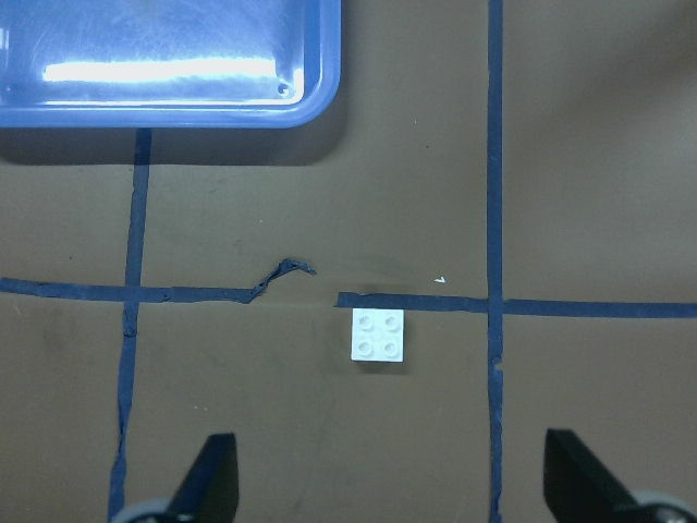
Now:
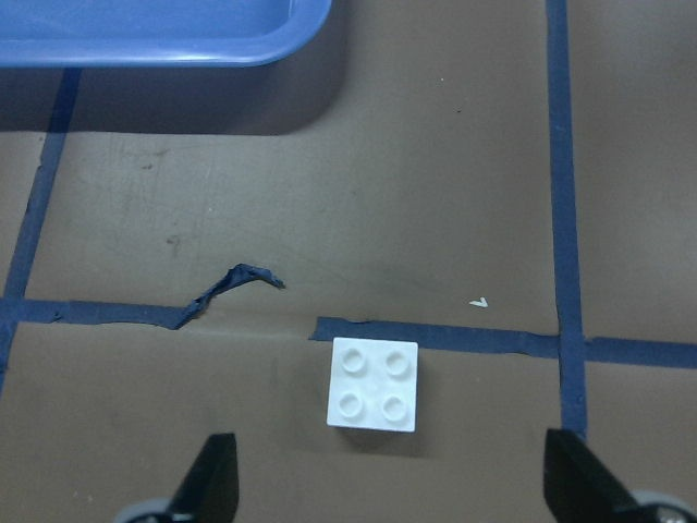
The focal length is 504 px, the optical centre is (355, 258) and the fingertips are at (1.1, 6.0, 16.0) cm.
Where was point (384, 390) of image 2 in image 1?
[384, 339]
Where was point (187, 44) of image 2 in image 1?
[243, 112]
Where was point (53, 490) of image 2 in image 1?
[181, 406]
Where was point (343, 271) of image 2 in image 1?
[353, 262]
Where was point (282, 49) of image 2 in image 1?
[310, 115]
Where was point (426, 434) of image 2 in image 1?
[408, 361]
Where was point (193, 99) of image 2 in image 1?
[239, 138]
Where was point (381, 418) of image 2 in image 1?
[383, 355]
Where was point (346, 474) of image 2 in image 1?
[362, 386]
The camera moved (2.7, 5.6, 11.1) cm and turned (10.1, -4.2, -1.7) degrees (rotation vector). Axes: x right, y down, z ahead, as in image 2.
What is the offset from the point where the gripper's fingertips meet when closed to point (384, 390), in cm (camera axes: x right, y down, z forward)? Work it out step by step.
Same point in image 1: (384, 339)
Lens distortion: small
Corrected for the turn = (384, 339) rotated by (-10.1, 4.2, 1.7) degrees = (420, 436)
Shift in y = 436 - 390 = 46 px
Pixels from centre = 436 - 258 = 178 px
Depth = (focal length * move down - pixels from centre * move ahead) / shift = (504 * 5.6 - 178 * 11.1) / 46 = (2822.4 - 1975.8) / 46 = 846.6 / 46 = 18.4 cm
Right of the camera = (x - centre x) * depth / focal length = (384 - 355) * 18.4 / 504 = 1.1 cm
Down from the camera = (y - centre y) * depth / focal length = (390 - 258) * 18.4 / 504 = 4.8 cm
Offset = (right, down, depth) - fingertips = (1.1, 4.8, 18.4) - (1.1, 6.0, 16.0) = (0.0, -1.2, 2.4) cm
Would the fingertips close on that exact spot? no
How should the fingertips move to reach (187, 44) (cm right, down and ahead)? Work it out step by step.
Same point in image 1: (243, 112)
Lens distortion: small
Corrected for the turn = (243, 112) rotated by (-10.1, 4.2, 1.7) degrees = (287, 203)
Shift in y = 203 - 44 = 159 px
Pixels from centre = 203 - 258 = -55 px
Depth = (focal length * move down - pixels from centre * move ahead) / shift = (504 * 5.6 - (-55) * 11.1) / 159 = (2822.4 - (-610.5)) / 159 = 3432.9 / 159 = 21.6 cm
Right of the camera = (x - centre x) * depth / focal length = (187 - 355) * 21.6 / 504 = -7.2 cm
Down from the camera = (y - centre y) * depth / focal length = (44 - 258) * 21.6 / 504 = -9.2 cm
Offset = (right, down, depth) - fingertips = (-7.2, -9.2, 21.6) - (1.1, 6.0, 16.0) = (-8.3, -15.2, 5.6) cm
Would the fingertips close on that exact spot? no
